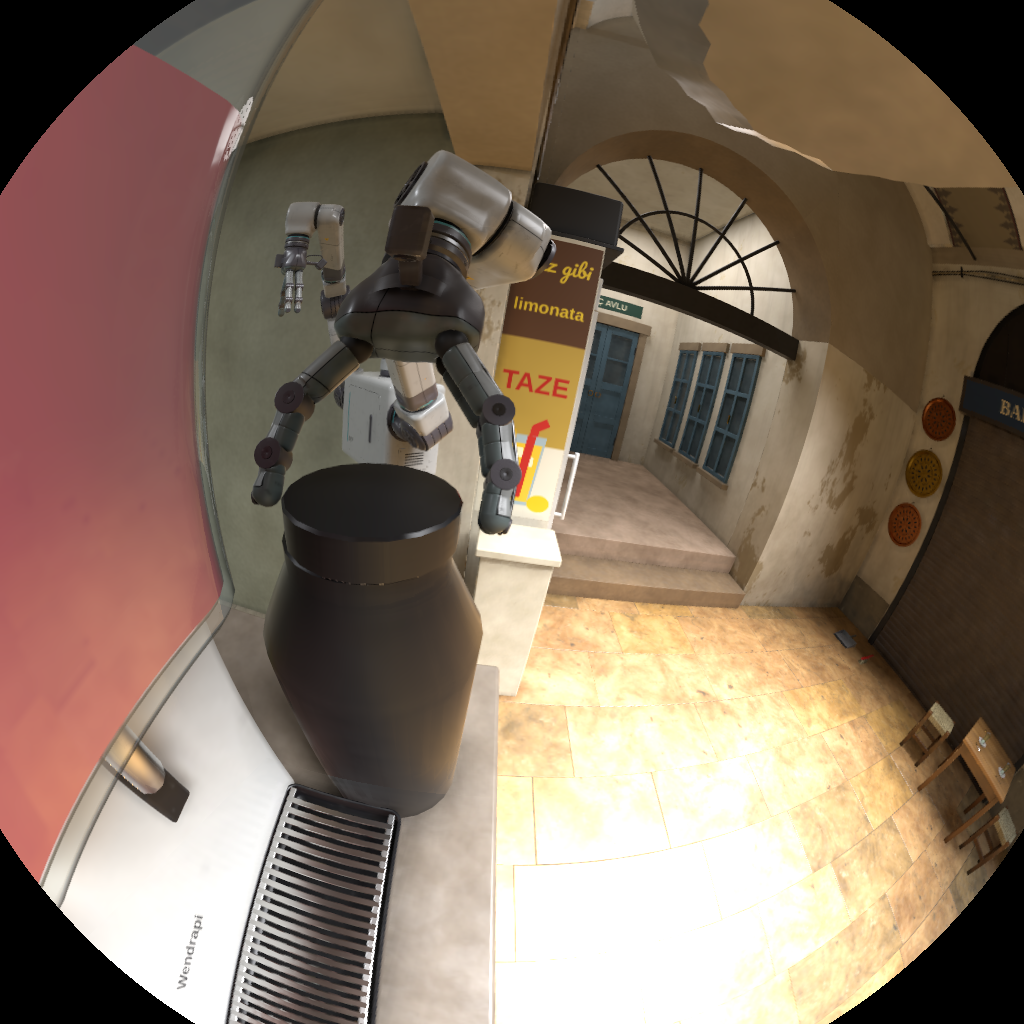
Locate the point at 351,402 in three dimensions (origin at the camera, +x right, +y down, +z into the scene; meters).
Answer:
(-0.495, -0.338, 1.011)

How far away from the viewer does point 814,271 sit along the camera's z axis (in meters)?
1.760

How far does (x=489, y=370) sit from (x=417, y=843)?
141.9 cm

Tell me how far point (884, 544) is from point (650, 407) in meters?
3.953

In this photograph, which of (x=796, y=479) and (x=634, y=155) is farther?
(x=796, y=479)

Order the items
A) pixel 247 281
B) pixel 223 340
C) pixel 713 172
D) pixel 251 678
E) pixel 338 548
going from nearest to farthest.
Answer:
pixel 338 548 → pixel 251 678 → pixel 247 281 → pixel 223 340 → pixel 713 172

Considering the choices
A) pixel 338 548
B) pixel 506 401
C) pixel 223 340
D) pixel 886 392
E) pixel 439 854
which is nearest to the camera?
pixel 338 548

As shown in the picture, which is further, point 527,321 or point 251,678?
point 527,321

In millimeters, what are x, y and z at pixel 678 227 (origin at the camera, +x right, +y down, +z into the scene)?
(2402, -4104, 3713)

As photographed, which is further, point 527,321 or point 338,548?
point 527,321

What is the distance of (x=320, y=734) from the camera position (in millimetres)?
174

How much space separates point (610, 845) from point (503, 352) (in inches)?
84.57

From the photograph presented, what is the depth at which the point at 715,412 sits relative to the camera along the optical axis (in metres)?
3.666

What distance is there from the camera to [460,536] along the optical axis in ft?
5.441

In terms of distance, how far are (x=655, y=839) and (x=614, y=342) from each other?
5548mm

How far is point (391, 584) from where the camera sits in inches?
6.25

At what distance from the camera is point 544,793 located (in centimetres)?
128.0

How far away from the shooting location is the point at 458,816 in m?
0.268

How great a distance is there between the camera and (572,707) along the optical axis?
177.1 centimetres

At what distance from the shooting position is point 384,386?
2.799 feet

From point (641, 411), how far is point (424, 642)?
5778mm

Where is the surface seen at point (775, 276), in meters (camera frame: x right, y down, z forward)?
(2.654, -2.372, 2.422)

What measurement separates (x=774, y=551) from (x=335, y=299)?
3.564m
